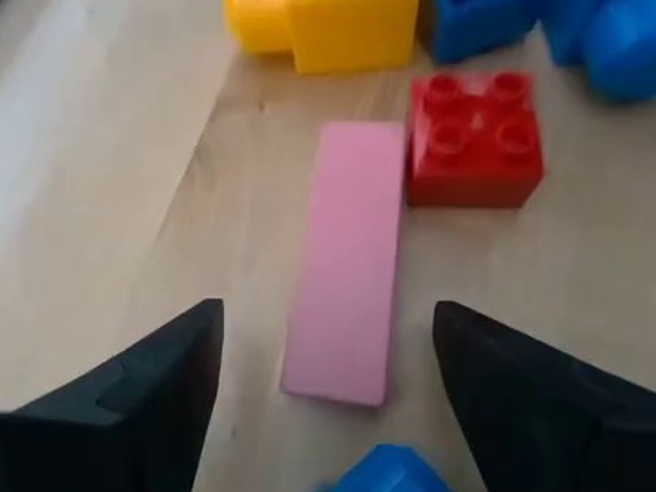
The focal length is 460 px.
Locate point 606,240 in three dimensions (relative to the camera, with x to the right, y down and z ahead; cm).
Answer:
(7.4, -0.2, 12.9)

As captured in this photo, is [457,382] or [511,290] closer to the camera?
[457,382]

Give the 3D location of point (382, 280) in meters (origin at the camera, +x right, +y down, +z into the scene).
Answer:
(0.013, 0.008, 0.113)

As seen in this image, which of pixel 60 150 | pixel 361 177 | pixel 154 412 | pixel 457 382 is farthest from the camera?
pixel 60 150

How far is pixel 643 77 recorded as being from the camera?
0.129m

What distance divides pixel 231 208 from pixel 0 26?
0.439 feet

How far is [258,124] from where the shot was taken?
0.492 ft

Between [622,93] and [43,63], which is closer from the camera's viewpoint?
[622,93]

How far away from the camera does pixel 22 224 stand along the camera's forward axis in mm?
141

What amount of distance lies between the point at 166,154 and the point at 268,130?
0.114 feet

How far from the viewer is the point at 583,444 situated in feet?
0.208

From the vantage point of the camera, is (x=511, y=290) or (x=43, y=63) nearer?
(x=511, y=290)

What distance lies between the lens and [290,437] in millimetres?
115

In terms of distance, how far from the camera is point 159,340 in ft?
0.262

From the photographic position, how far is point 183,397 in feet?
0.243

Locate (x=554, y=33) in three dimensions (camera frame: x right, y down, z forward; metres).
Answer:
(0.069, -0.065, 0.147)

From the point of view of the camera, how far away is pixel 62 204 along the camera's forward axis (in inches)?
5.64

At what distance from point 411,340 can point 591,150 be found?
0.077m

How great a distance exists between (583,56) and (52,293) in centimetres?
17.1

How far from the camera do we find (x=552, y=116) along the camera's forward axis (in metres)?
0.144

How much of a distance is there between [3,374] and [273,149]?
0.104m

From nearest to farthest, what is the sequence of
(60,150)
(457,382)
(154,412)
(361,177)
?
(154,412) < (457,382) < (361,177) < (60,150)
